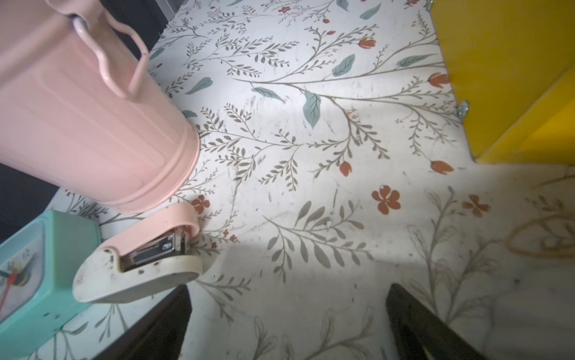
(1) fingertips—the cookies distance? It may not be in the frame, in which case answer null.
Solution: null
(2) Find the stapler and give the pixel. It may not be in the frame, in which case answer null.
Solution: (140, 255)
